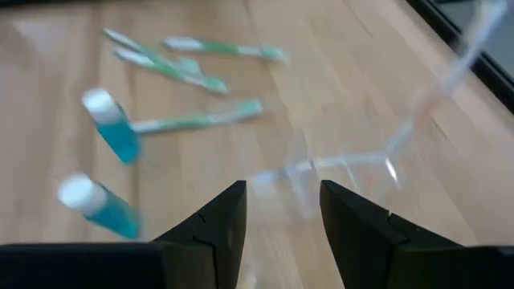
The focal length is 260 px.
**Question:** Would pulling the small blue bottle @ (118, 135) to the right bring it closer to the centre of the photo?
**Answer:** yes

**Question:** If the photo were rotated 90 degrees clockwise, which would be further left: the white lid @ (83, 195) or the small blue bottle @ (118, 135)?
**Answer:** the white lid

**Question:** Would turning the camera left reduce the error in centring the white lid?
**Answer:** yes

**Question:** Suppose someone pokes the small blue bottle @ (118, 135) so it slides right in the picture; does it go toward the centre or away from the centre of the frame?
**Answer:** toward the centre

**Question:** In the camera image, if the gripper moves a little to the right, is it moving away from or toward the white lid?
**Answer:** away from

